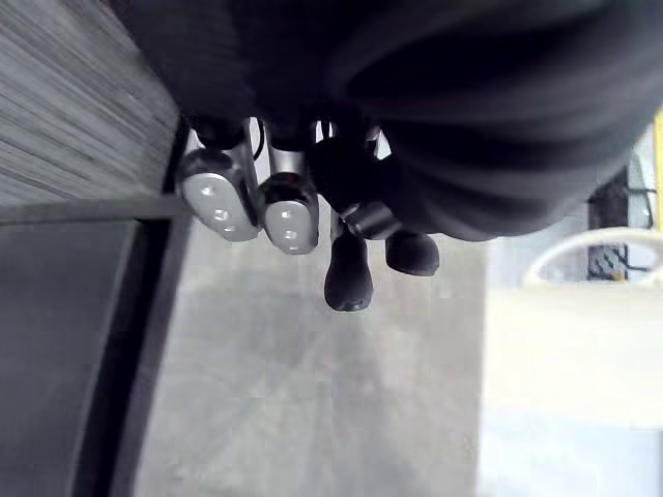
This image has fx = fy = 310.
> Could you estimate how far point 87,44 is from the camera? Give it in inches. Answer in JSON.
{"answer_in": 23.9}
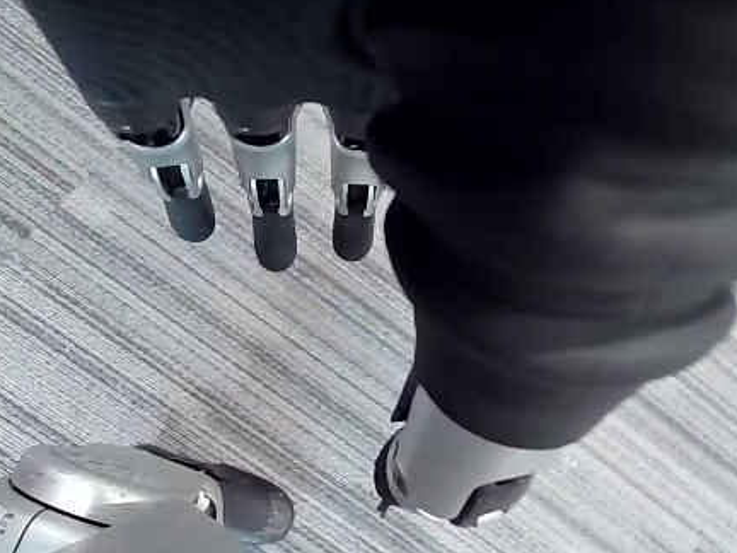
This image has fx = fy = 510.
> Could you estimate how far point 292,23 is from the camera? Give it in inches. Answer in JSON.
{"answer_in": 2.8}
